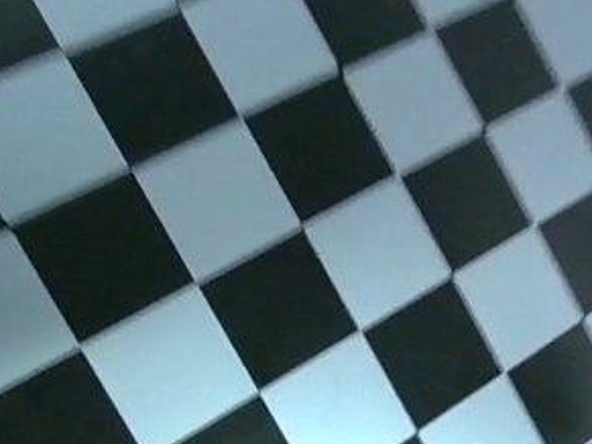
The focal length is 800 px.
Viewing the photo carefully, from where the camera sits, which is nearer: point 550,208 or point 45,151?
point 45,151

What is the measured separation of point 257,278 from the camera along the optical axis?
0.678ft

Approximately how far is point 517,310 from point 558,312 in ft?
0.045

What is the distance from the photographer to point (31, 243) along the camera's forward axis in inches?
7.68

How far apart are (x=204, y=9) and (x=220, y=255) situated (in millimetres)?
65

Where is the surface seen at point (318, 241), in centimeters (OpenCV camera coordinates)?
(0.6, 0.5, 21.2)

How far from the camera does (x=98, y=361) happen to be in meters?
0.193

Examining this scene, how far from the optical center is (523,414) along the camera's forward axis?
0.714 feet

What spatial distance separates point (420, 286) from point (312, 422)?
0.048m

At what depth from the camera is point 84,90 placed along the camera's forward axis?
0.674 ft

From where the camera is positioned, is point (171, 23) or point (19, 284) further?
point (171, 23)

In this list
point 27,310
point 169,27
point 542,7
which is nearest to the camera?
point 27,310

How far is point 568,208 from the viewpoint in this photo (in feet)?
0.770

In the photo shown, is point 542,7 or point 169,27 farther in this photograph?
point 542,7

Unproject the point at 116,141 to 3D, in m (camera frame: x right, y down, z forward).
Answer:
(-0.044, -0.019, 0.205)

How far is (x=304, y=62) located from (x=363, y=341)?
7.7 cm

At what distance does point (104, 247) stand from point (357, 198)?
67 mm

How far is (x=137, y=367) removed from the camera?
0.195 metres

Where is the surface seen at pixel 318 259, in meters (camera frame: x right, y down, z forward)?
(0.006, 0.010, 0.211)

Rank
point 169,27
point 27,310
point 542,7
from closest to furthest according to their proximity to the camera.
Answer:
1. point 27,310
2. point 169,27
3. point 542,7

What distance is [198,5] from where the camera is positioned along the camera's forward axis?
217mm

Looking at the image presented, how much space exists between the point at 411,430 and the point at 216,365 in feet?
0.182

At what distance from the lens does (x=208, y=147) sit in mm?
210
